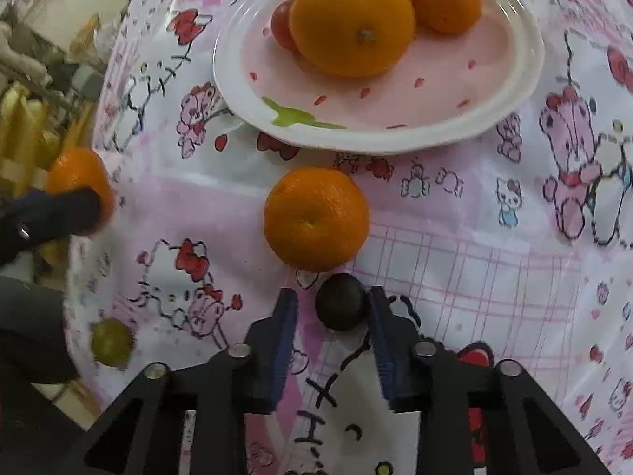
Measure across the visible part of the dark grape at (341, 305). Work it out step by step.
Real size ≈ 2.5 cm
Opposite edges: (341, 272), (341, 331)
Size in the image = 331 - 272 = 59 px
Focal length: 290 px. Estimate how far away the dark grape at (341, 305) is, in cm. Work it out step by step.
Depth = focal length · real size / size in the image = 290 · 2.5 / 59 = 12.3 cm
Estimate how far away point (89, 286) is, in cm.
15.2
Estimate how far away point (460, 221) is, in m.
0.117
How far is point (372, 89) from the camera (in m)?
0.144
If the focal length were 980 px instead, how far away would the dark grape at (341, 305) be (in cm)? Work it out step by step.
Depth = focal length · real size / size in the image = 980 · 2.5 / 59 = 41.5 cm
